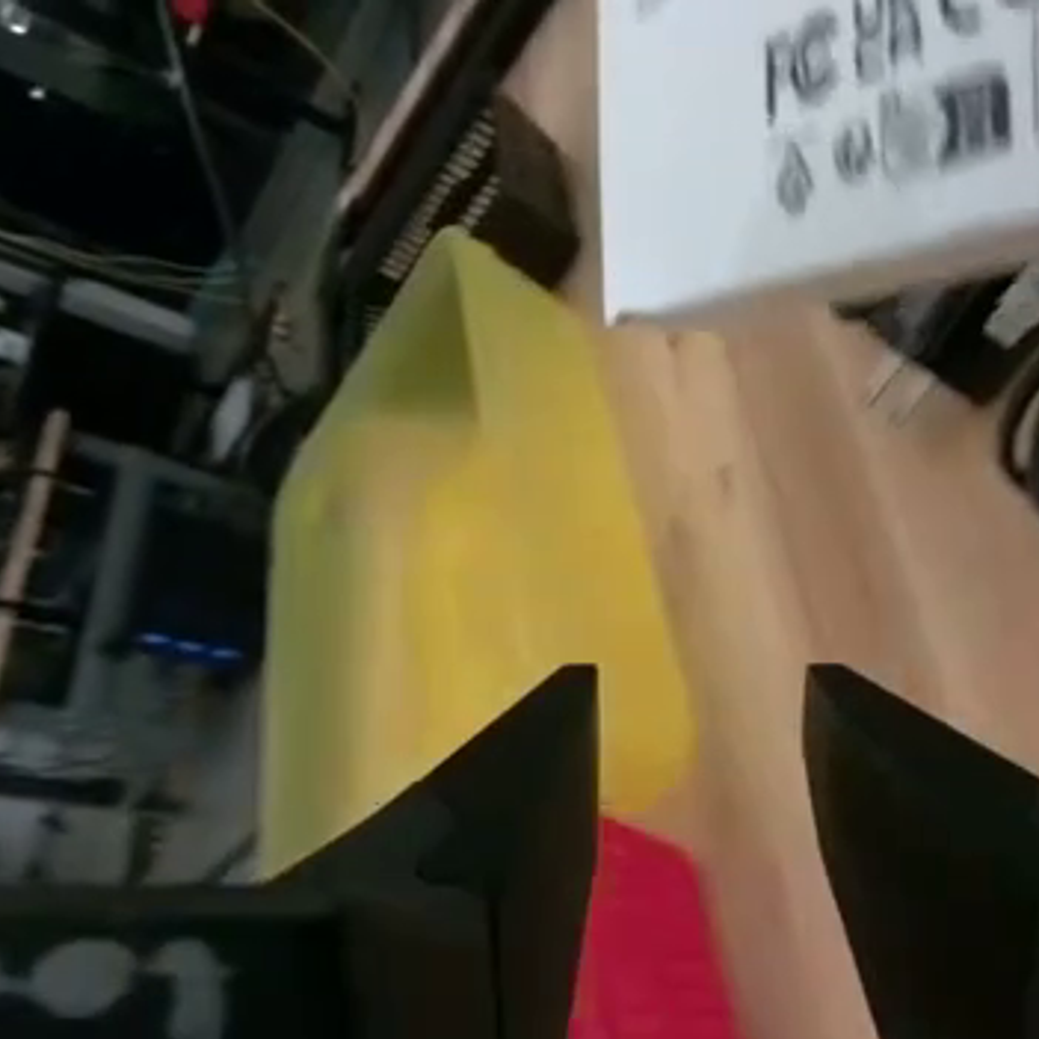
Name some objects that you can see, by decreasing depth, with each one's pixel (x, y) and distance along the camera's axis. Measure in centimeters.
- black electronic device: [119, 389], 402.0 cm
- black electronic device: [205, 566], 334.6 cm
- yellow plastic bin: [460, 525], 46.5 cm
- black electronic device: [501, 182], 42.2 cm

